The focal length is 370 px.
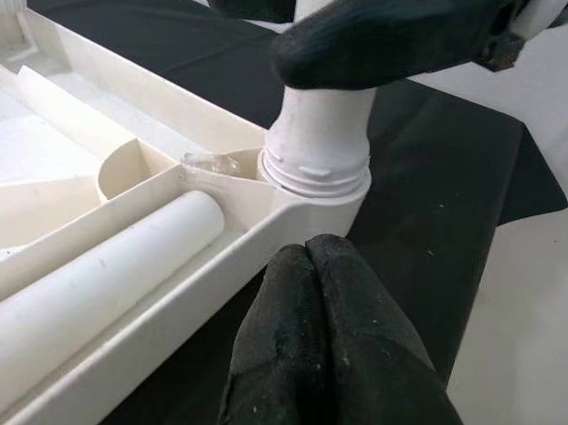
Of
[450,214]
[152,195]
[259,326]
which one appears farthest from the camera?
[450,214]

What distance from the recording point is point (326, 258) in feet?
0.262

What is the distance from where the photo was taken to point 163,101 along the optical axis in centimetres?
27.6

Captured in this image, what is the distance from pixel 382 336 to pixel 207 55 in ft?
1.364

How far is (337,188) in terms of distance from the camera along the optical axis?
0.598ft

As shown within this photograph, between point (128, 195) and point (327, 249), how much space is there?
12.0 cm

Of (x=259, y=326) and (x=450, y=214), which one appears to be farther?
(x=450, y=214)

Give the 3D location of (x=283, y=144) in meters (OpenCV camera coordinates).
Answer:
(0.000, -0.033, 0.177)

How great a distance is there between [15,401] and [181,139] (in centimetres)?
19.1

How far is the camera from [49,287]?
13.4 centimetres

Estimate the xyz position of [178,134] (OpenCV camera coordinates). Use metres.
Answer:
(-0.079, -0.059, 0.278)

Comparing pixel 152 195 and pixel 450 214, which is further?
pixel 450 214

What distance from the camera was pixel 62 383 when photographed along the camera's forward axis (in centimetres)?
11.3

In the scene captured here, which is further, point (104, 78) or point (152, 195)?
point (104, 78)

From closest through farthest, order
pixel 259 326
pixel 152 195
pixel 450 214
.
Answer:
1. pixel 259 326
2. pixel 152 195
3. pixel 450 214

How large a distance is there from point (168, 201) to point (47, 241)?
57 millimetres

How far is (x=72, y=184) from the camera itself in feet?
0.649

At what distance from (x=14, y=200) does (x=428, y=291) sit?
0.225m

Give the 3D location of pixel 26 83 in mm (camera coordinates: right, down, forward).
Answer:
(-192, -96, 274)

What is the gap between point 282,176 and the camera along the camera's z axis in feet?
0.600

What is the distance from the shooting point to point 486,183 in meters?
0.291

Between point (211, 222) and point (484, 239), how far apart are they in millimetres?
179

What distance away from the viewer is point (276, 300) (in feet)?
0.225
